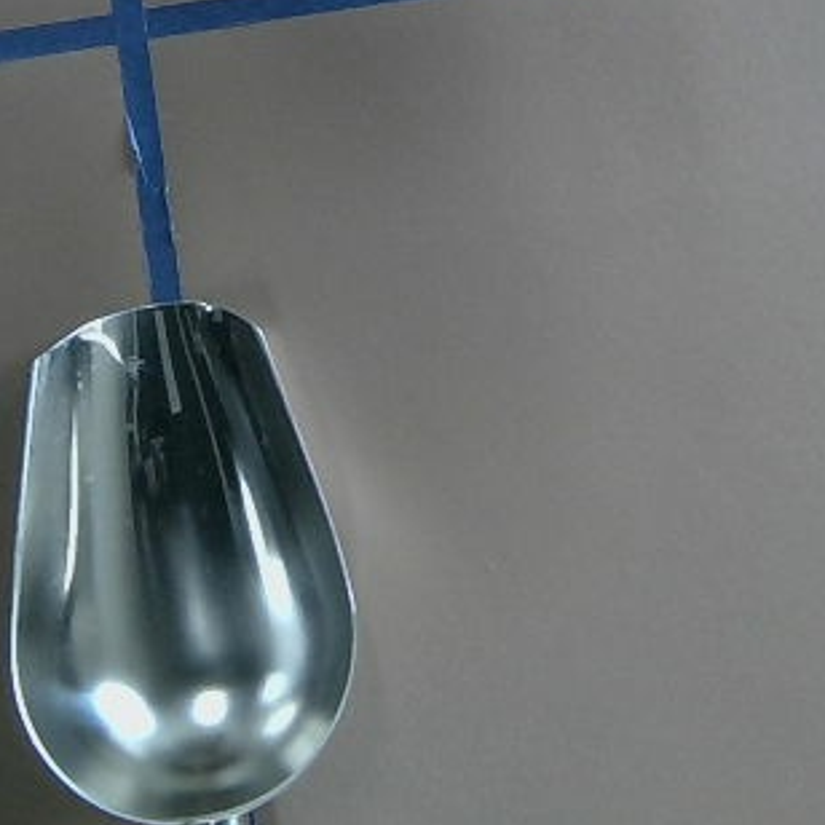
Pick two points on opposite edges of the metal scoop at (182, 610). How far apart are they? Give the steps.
True size ~ 14.7 cm
Edges: (182, 304), (182, 823)
Size in pixels = 823 - 304 = 519 px
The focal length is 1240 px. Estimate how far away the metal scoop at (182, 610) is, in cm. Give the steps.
Depth = focal length * true size / size in pixels = 1240 * 14.7 / 519 = 35.1 cm
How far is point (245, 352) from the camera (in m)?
0.38
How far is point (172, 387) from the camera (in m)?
0.37
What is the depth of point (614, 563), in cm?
38.4
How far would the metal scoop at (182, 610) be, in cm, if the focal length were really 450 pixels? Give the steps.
Depth = focal length * true size / size in pixels = 450 * 14.7 / 519 = 12.7 cm
